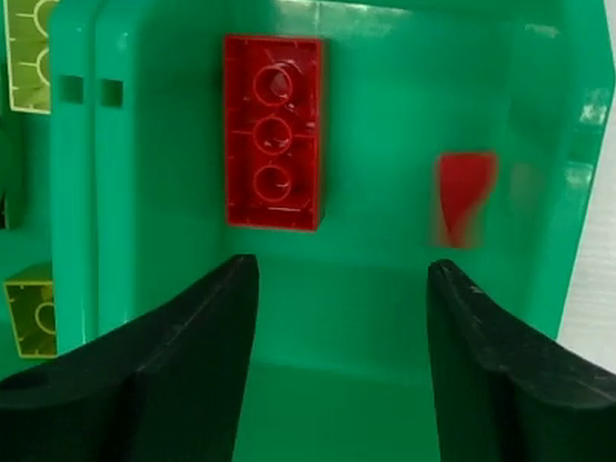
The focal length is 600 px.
[request] If the flat red plastic brick located at column 273, row 131 were knocked directly away from the lime brick located at column 28, row 39, would it slide toward the left or right edge of the picture?
[reply] Right
[request] Which direction, right or left, is a sideways-moving arm going if it passes over the lime brick located at column 28, row 39 before the flat red plastic brick located at column 273, row 131?
[reply] Right
[request] Suppose the image is mirrored across its horizontal midline. Is the bright green plastic four-compartment tray located at column 575, row 54 then left or right of centre?
[reply] Right
